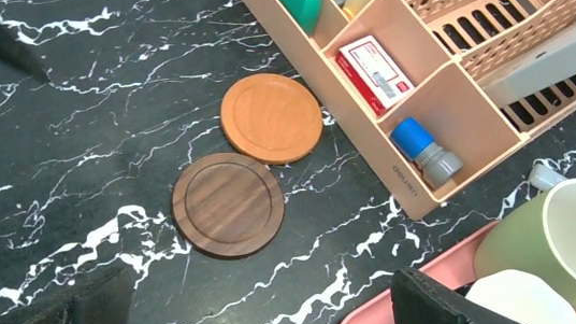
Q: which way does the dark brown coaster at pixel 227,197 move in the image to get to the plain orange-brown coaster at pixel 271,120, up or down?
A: Up
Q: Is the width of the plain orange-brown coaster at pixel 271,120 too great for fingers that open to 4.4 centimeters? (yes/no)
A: Yes
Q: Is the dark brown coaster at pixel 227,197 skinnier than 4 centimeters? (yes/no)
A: No
